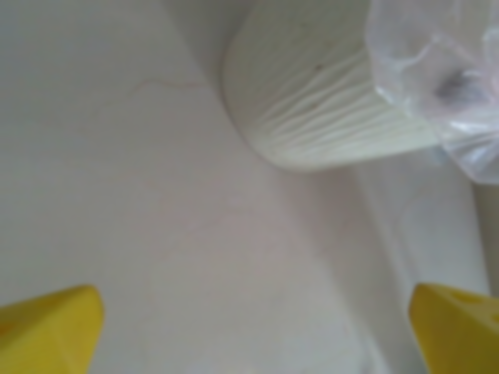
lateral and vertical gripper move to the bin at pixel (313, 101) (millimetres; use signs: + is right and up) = [51, 24]
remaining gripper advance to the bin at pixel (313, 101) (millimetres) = 200
